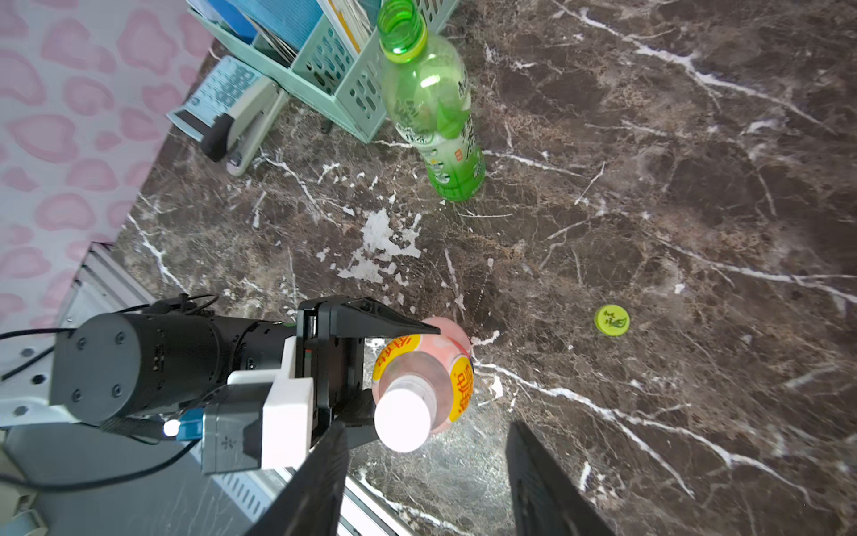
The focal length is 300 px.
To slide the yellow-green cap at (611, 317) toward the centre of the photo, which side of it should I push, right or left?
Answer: Right.
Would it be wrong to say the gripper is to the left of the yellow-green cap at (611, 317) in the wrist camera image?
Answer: No.
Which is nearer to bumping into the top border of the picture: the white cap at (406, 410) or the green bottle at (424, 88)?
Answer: The green bottle.
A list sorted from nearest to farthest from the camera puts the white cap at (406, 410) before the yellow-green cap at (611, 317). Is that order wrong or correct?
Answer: Correct.
